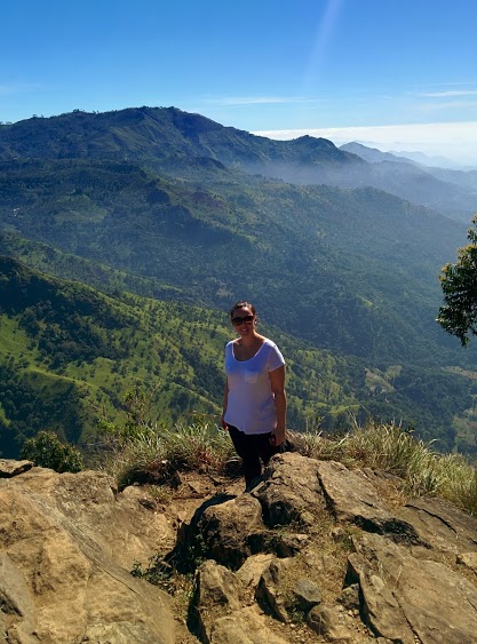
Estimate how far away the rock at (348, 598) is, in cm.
452.7
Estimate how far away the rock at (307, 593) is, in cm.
455.9
